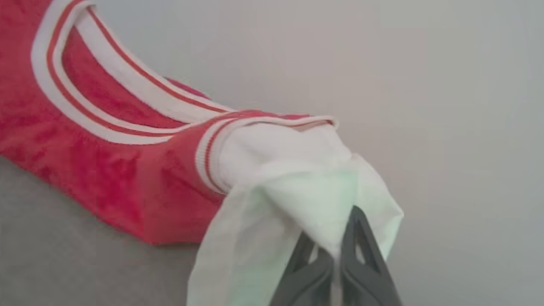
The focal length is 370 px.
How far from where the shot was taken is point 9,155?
244mm

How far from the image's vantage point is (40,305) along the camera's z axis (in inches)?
7.33

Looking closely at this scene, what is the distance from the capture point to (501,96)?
0.24 meters

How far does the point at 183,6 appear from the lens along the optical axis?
1.176 feet

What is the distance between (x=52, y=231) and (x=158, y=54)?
23.3 cm

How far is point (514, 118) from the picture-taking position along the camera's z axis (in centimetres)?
23.9

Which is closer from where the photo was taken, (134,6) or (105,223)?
(105,223)

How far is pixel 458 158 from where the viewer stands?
0.897 feet

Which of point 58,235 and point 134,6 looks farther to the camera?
point 134,6

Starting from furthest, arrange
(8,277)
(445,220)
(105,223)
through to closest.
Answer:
1. (445,220)
2. (105,223)
3. (8,277)

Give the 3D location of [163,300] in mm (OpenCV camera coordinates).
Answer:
(-56, 77, 204)

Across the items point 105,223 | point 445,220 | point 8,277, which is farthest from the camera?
point 445,220

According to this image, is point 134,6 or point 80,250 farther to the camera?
point 134,6

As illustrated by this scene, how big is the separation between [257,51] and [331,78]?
75 millimetres

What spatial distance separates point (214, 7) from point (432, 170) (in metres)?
0.24

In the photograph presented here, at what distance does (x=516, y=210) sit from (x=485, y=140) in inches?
2.51

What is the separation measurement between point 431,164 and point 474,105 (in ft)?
0.20

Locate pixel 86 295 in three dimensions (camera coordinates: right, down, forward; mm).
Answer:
(-90, 70, 195)

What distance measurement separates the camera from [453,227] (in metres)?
0.30

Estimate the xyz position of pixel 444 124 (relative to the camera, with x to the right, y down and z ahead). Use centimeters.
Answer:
(13.3, -2.2, 26.9)

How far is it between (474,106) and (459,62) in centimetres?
3.5

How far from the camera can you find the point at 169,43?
0.39 m

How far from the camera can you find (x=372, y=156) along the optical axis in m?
0.32
